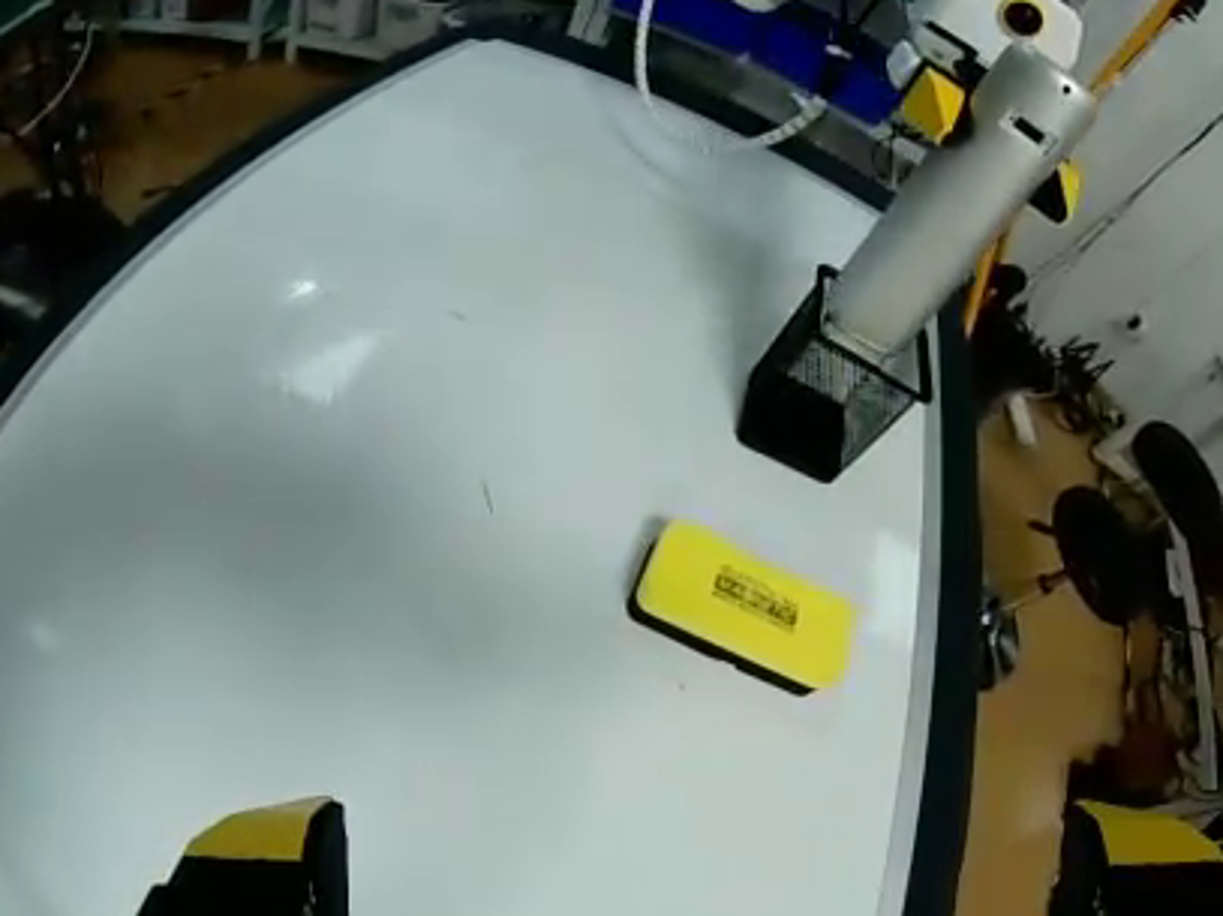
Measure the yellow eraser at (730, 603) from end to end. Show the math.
Actual span ≈ 11.4 cm
Edge pixels: (648, 562), (847, 662)
Span in pixels = √((847 - 648)² + (662 - 562)²) = 223 px
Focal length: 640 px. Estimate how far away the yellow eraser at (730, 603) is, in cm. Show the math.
Depth = focal length · actual span / span in pixels = 640 · 11.4 / 223 = 32.7 cm
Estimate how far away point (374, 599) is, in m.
0.257
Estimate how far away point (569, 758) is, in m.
0.263
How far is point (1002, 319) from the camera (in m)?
1.937
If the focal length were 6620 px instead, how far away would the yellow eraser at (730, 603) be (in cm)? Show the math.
Depth = focal length · actual span / span in pixels = 6620 · 11.4 / 223 = 338.4 cm
